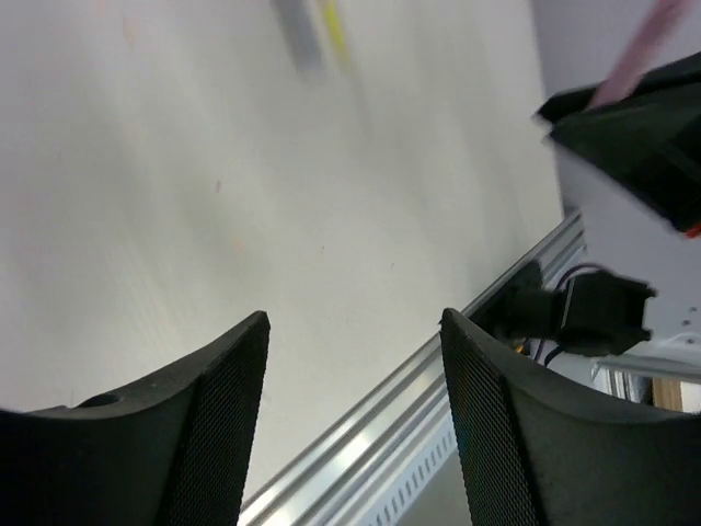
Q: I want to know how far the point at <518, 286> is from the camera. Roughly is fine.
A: It's 21 inches away.
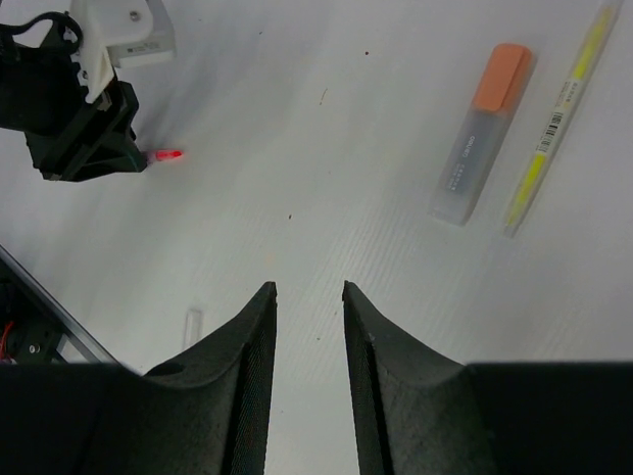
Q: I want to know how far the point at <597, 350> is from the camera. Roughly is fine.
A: It's 9 inches away.
